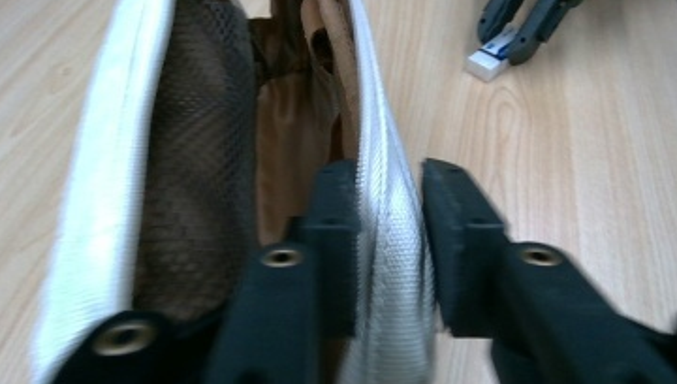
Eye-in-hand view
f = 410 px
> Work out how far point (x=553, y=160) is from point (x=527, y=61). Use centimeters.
Looks like 8.0 centimeters.
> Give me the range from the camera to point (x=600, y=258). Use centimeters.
It's roughly 17.7 centimeters from the lens.
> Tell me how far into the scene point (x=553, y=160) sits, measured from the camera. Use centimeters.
It's roughly 21.1 centimeters from the lens.
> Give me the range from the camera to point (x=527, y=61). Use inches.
Point (x=527, y=61) sits about 10.1 inches away.
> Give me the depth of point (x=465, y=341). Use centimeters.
Point (x=465, y=341) sits about 16.4 centimeters away.
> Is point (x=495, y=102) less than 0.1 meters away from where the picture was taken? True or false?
False.
